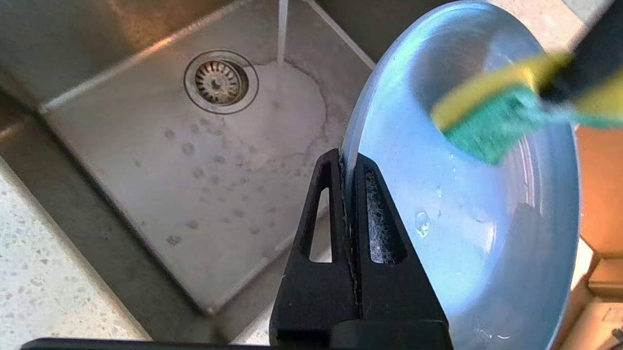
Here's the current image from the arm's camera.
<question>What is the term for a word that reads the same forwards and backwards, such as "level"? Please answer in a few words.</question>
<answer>A palindrome</answer>
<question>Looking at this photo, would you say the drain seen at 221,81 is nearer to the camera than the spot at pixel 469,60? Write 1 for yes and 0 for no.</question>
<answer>0</answer>
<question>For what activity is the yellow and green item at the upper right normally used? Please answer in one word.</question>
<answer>Cleaning</answer>
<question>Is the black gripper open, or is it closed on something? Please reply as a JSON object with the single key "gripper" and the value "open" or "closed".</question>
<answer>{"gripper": "closed"}</answer>
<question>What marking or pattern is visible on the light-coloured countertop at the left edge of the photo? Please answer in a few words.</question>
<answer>Small speckles</answer>
